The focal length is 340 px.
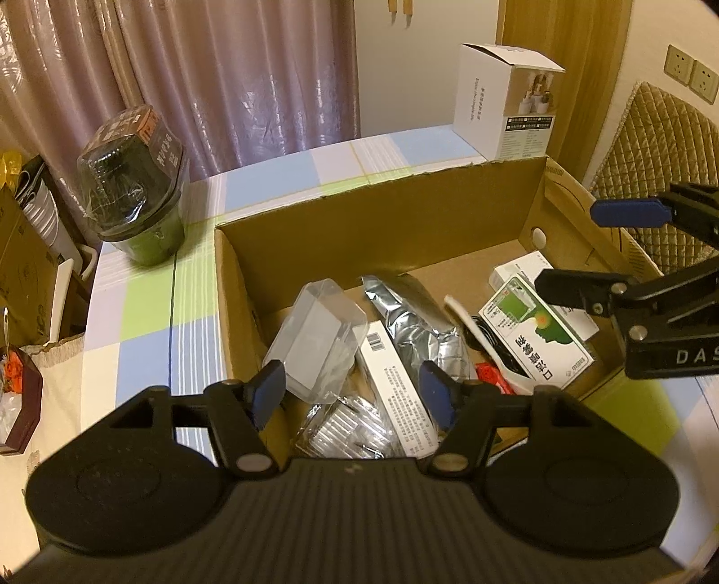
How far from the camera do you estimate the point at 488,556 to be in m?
0.04

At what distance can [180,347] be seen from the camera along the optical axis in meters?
0.32

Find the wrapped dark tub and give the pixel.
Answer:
[134, 185]

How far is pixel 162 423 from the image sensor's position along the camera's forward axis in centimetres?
7.4

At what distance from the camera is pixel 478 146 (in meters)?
0.47

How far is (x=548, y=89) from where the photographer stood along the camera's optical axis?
14.22 inches

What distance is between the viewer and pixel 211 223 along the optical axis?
422mm

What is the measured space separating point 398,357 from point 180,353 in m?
0.22

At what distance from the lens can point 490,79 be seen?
0.37 m

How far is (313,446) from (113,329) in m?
0.29

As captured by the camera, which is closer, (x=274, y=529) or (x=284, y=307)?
(x=274, y=529)

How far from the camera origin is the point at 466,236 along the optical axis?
1.102 ft

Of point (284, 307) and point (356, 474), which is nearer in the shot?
point (356, 474)

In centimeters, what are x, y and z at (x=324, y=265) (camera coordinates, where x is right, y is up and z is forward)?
(-3.3, 3.3, 30.5)

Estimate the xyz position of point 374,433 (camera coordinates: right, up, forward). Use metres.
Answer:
(0.011, -0.101, 0.245)

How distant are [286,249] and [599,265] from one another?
0.967ft

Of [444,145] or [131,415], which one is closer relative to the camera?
[131,415]

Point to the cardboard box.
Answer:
(381, 214)

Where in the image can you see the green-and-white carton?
(537, 332)

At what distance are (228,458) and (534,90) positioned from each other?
0.52m
